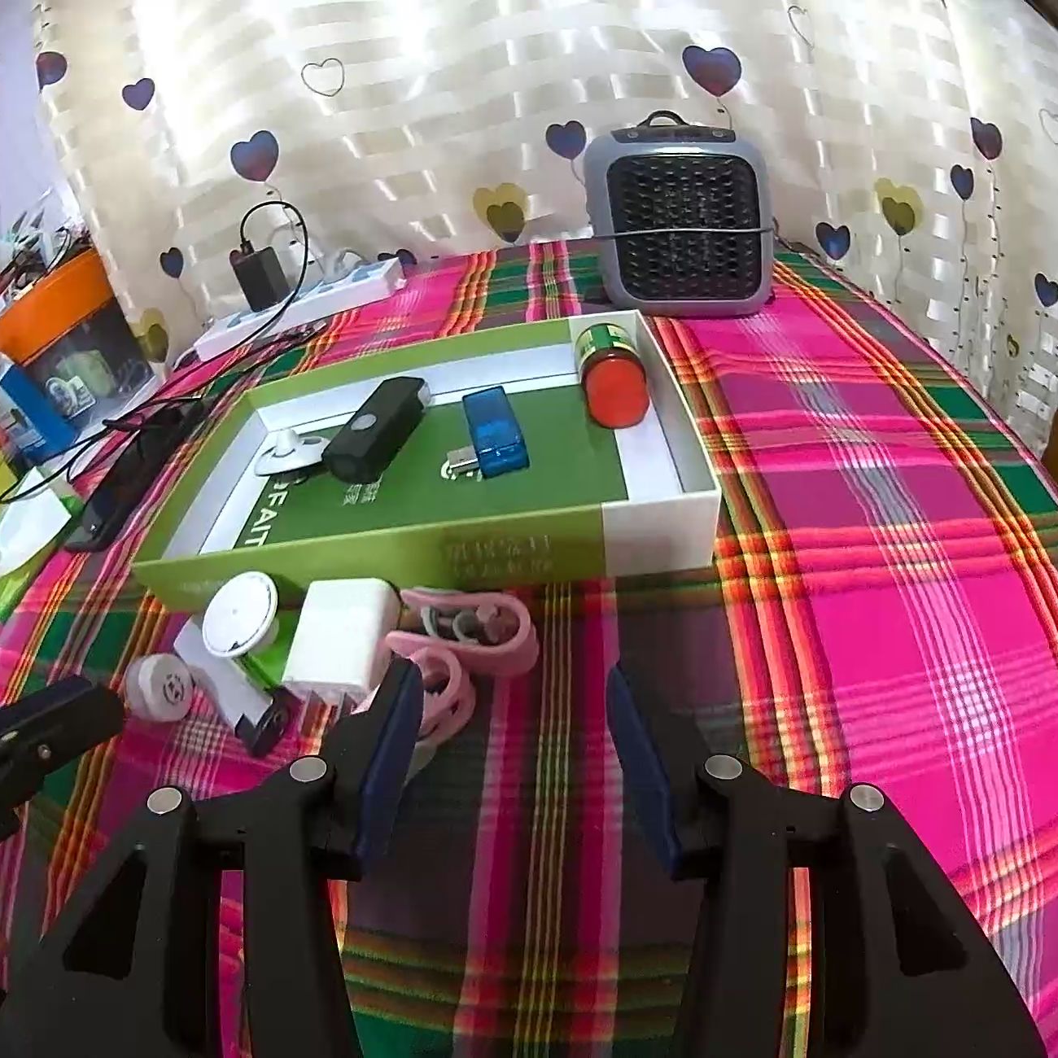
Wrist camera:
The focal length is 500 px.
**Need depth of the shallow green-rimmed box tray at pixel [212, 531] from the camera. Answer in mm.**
234 millimetres

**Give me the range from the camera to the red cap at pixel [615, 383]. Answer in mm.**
205 millimetres

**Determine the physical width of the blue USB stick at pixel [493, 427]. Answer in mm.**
22 millimetres

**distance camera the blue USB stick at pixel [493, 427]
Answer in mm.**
215 millimetres

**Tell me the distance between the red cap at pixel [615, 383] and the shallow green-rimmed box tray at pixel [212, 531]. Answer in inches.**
8.5 inches

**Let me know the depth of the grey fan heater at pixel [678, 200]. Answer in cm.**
23.5 centimetres

